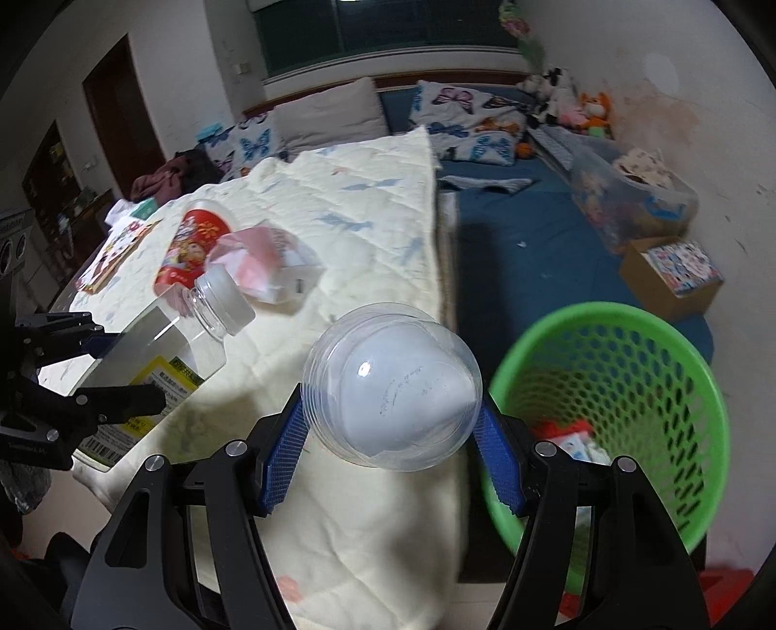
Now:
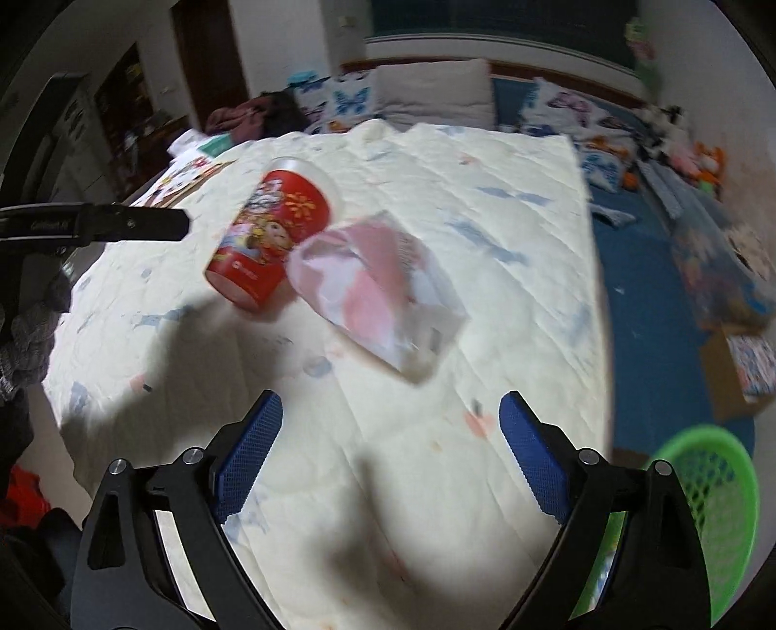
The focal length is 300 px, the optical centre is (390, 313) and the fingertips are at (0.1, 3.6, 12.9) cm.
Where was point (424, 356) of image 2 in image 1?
[293, 296]
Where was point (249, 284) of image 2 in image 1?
[182, 284]
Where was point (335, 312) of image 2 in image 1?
[233, 281]
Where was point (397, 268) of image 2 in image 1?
[271, 249]
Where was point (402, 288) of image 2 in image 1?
[276, 261]
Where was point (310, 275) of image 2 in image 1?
[218, 267]
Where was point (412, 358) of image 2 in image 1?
[283, 296]
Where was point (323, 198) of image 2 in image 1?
[224, 223]
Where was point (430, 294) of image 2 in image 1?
[297, 261]
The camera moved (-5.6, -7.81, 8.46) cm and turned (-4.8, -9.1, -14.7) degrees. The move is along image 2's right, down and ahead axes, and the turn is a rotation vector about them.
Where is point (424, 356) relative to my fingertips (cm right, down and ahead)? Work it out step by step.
Match in image 1: (293, 296)
Lens distortion: small
Corrected for the turn = (293, 296) rotated by (4.8, 9.1, 14.7) degrees = (353, 254)
Shift in y = 254 - 356 = -102 px
Pixels from centre = 254 - 313 = -59 px
Depth = (focal length · move down - pixels from centre · move ahead) / shift = (300 · (-7.81) - (-59) · 8.46) / (-102) = (-2343 - (-499.14)) / (-102) = -1843.86 / (-102) = 18.1 cm
Right of the camera = (x - centre x) · depth / focal length = (424 - 390) · 18.1 / 300 = 2.1 cm
Down from the camera = (y - centre y) · depth / focal length = (356 - 313) · 18.1 / 300 = 2.6 cm
Offset = (right, down, depth) - fingertips = (2.1, 2.6, 18.1) - (0.1, 3.6, 12.9) = (2.0, -1.0, 5.2) cm
Between the fingers? no
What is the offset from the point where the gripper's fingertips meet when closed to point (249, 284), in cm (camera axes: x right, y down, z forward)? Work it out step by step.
Match in image 1: (182, 284)
Lens distortion: too large to triangulate
Depth by eye ≈ 19.4 cm
Right of the camera ≈ -9.9 cm
Down from the camera ≈ -2.0 cm
Offset = (right, down, depth) - fingertips = (-9.9, -2.0, 19.4) - (0.1, 3.6, 12.9) = (-10.0, -5.6, 6.5) cm
Between the fingers? no
